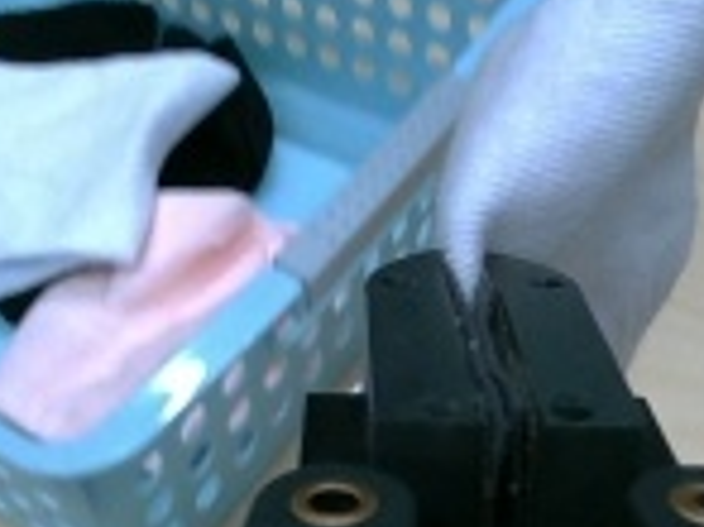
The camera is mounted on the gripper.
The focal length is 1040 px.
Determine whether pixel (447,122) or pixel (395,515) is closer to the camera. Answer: pixel (395,515)
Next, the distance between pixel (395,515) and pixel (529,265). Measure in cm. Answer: 4.6
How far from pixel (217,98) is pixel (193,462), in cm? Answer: 14.2
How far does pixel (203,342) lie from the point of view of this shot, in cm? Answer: 21.3
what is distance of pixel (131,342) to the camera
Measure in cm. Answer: 29.5
